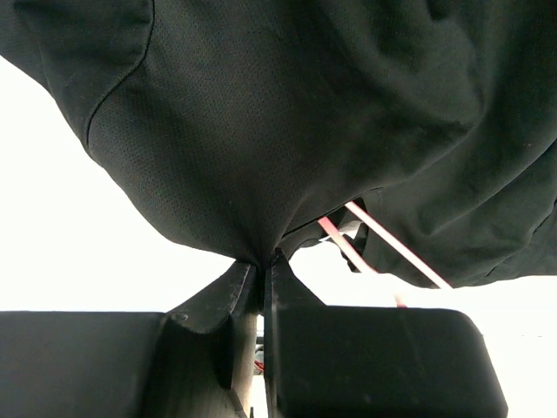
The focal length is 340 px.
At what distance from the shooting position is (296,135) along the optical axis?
0.155m

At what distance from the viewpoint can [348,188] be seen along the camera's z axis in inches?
7.06

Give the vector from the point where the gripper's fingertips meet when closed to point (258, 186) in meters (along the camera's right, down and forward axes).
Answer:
(-0.002, -0.030, 0.009)

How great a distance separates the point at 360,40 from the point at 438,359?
152 millimetres

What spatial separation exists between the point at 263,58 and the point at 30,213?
0.254 metres

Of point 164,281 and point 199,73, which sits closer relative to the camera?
point 199,73

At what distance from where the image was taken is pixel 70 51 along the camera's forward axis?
0.146 metres

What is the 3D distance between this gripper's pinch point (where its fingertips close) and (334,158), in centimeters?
6.0

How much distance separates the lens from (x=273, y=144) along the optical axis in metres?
0.155

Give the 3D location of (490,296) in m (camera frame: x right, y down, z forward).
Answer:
(0.233, 0.089, 0.364)

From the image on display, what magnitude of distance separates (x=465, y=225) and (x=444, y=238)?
18mm

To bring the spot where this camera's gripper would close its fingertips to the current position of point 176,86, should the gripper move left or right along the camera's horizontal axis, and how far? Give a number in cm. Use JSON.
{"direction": "left", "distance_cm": 3.7}

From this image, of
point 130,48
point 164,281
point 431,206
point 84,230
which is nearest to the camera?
point 130,48

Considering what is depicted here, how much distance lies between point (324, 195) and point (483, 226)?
0.541ft

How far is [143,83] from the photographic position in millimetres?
146

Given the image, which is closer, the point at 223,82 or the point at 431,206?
the point at 223,82

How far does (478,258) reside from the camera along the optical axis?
0.281 m

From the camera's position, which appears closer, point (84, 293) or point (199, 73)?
point (199, 73)

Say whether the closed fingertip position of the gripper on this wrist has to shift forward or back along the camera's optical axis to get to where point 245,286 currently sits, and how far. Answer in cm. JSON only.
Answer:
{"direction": "back", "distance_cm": 4.9}

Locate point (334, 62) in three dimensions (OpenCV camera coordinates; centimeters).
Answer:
(2.7, -6.9, 15.3)

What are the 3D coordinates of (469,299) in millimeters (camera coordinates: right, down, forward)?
(212, 92, 368)

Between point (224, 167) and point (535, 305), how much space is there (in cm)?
40.3

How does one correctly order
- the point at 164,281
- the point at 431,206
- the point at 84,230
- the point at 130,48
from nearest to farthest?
the point at 130,48 < the point at 431,206 < the point at 84,230 < the point at 164,281

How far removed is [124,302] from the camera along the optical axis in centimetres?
37.0

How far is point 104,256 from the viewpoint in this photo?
318mm

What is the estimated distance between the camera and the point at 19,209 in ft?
0.913

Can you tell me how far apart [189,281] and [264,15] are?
270 millimetres
